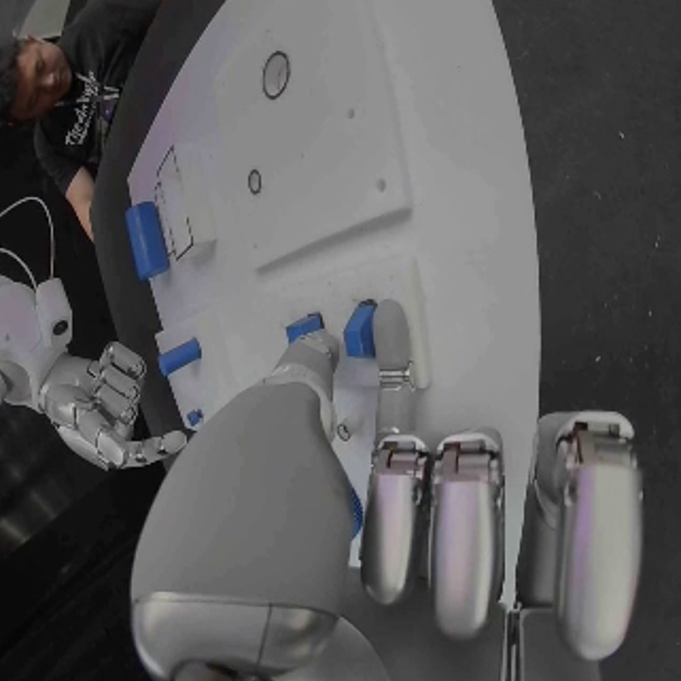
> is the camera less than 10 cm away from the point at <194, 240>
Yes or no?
no
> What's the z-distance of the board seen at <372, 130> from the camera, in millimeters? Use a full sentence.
The z-distance from the camera to the board seen at <372, 130> is 115 mm.
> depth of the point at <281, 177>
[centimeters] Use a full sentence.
The point at <281, 177> has a depth from the camera of 14.9 cm.
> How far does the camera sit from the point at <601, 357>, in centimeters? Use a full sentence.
Seen from the camera, the point at <601, 357> lies at a depth of 9.0 cm.
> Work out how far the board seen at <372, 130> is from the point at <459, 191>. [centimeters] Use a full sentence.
The real-world distance between the board seen at <372, 130> and the point at <459, 191> is approximately 4.2 cm.
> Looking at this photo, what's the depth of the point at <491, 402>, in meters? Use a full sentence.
Along the camera's viewing axis, the point at <491, 402> is 0.121 m out.
